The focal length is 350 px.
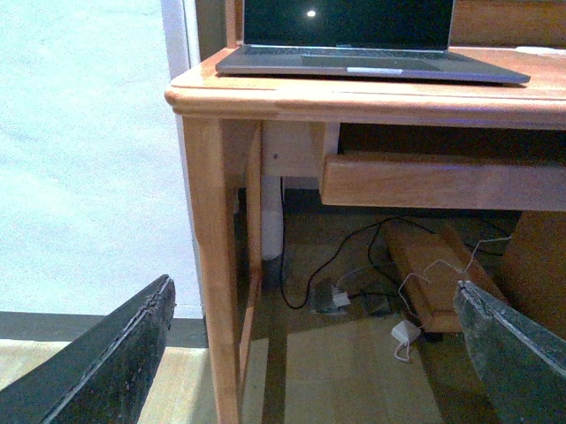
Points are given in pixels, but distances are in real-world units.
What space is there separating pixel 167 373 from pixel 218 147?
744 mm

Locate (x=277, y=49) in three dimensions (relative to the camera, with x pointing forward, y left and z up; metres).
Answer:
(0.509, 0.008, 0.244)

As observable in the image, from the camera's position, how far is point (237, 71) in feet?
1.143

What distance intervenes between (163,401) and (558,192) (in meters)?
0.861

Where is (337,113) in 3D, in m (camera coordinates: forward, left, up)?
(0.302, -0.047, 0.089)

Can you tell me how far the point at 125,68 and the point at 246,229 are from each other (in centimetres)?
54.9

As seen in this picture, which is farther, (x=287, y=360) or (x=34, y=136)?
(x=287, y=360)

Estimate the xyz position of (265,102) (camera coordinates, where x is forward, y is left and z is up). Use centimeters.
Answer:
(30.3, 1.5, 9.9)

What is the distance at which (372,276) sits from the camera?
1232 millimetres

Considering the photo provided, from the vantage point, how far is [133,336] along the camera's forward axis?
3.04 inches

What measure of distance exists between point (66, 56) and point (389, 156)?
53.9 cm

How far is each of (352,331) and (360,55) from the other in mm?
797

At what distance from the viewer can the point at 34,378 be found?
0.063m

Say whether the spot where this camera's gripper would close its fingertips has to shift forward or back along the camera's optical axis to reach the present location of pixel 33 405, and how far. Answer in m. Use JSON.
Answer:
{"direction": "back", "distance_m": 0.044}

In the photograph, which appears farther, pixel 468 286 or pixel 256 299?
pixel 256 299

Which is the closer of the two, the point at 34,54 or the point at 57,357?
the point at 57,357

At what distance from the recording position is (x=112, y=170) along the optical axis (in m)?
0.663

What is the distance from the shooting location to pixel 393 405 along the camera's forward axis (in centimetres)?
82.6

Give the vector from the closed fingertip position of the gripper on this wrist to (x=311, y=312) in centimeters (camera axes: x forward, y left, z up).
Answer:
(96.7, -7.9, -26.7)

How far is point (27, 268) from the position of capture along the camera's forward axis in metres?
0.786

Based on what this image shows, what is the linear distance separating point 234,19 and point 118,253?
53.0 centimetres

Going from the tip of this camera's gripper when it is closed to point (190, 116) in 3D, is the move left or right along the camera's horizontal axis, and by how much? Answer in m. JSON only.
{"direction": "left", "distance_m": 0.091}

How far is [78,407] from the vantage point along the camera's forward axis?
2.42 inches

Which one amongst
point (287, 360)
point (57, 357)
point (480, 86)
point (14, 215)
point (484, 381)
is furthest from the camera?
point (287, 360)

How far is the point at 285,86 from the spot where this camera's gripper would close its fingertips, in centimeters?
26.5

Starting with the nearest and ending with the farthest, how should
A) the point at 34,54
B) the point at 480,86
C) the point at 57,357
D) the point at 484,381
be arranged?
the point at 57,357 < the point at 484,381 < the point at 480,86 < the point at 34,54

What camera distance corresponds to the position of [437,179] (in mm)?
339
